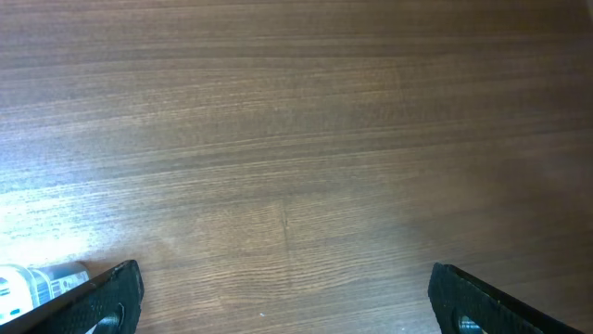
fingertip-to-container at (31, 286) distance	249 millimeters
